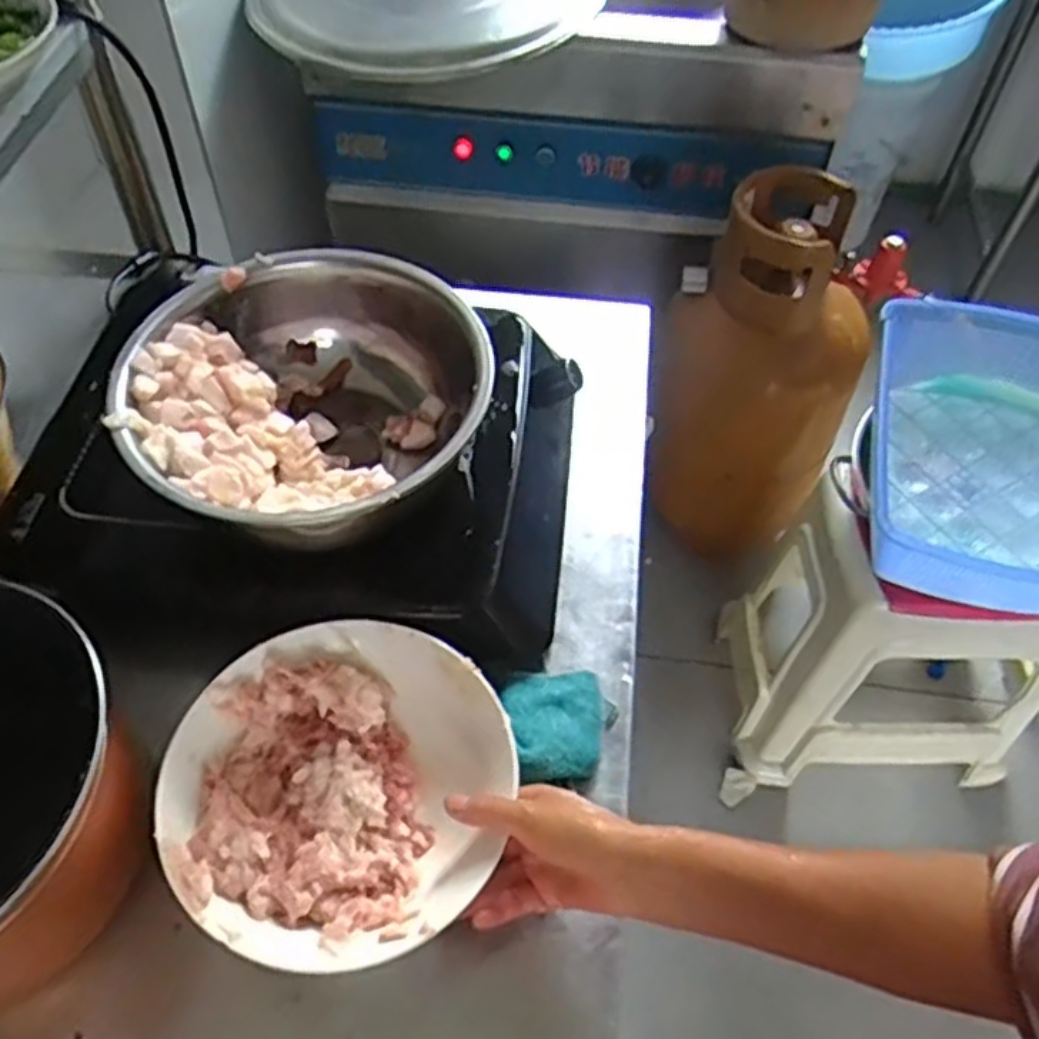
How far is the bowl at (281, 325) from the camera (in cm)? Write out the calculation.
Endpoints: (105, 391), (494, 391)
Physical size ≈ 28.8 cm
Size in the image = 494 - 105 = 389 px
Focal length ≈ 890 px
Depth = focal length × physical size / size in the image = 890 × 28.8 / 389 = 65.9 cm
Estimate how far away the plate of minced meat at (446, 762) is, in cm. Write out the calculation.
Endpoints: (153, 794), (515, 794)
Physical size ≈ 23.3 cm
Size in the image = 515 - 153 = 362 px
Depth = focal length × physical size / size in the image = 890 × 23.3 / 362 = 57.3 cm
